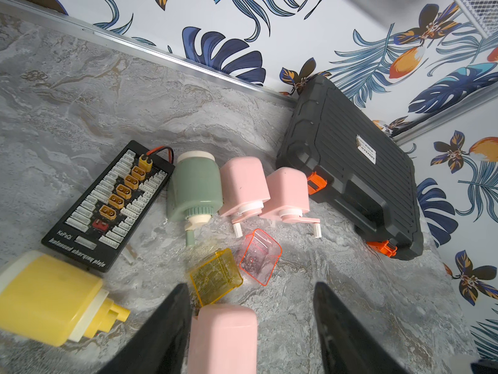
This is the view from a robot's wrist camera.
Centering the tool tip on the pink sharpener seen at (x=221, y=336) calls for a sideways translation of 1.2 in to the left.
Along the gripper's pointing direction, the pink sharpener seen at (x=221, y=336) lies ahead of the fingertips by 2.0 in.
In the camera picture, the vertical way to aim at the pink sharpener seen at (x=221, y=336) is down.
